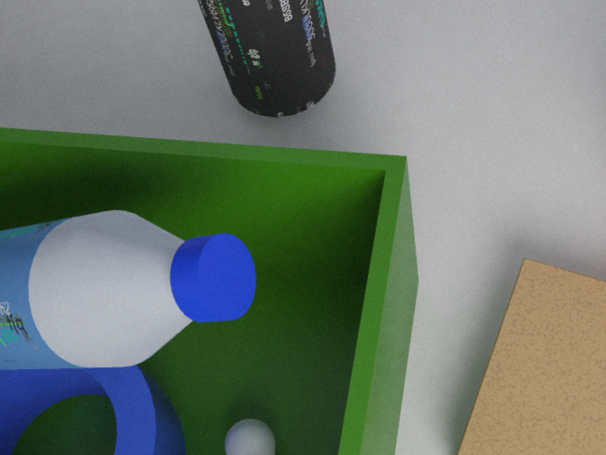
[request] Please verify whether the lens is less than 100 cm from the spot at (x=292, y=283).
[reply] yes
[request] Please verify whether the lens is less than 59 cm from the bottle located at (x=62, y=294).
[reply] yes
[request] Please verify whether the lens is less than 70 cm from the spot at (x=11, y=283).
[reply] yes
